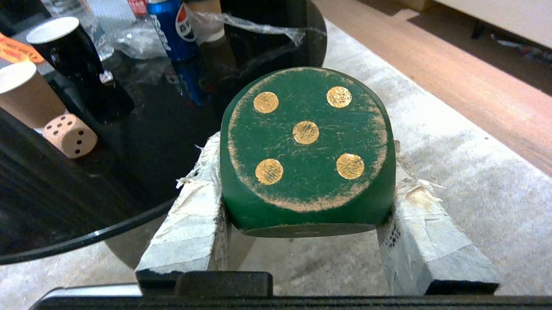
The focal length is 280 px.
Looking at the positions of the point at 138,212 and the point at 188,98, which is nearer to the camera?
the point at 138,212

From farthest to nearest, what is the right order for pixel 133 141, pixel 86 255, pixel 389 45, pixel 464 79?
pixel 389 45
pixel 464 79
pixel 86 255
pixel 133 141

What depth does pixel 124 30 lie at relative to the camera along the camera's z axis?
560mm

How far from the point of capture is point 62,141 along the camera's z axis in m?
0.389

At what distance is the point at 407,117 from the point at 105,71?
0.900 metres

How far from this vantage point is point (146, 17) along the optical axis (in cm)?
58.7

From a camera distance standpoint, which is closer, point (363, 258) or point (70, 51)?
point (70, 51)

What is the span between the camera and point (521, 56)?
110.0 cm

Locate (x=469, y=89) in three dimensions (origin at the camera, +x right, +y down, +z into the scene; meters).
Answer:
(0.720, -0.249, 1.022)

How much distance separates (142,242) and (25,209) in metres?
0.456

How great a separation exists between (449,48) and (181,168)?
1.291 m

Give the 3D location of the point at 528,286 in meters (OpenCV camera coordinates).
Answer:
(0.557, 0.287, 0.606)

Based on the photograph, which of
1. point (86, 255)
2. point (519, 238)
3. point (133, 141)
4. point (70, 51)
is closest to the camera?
point (133, 141)

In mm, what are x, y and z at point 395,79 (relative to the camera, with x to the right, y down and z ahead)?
(474, -310, 1101)

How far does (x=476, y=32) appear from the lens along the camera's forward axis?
120.7 cm

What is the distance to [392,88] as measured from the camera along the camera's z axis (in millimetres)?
1066

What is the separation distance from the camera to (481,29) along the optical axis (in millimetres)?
1203

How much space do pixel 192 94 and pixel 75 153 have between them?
7.84 inches

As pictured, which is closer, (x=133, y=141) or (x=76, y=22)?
(x=133, y=141)

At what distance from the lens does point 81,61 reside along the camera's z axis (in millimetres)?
518

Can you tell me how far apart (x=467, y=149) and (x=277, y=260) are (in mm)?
672

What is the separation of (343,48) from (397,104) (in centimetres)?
43.9

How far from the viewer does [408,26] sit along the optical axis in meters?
1.345
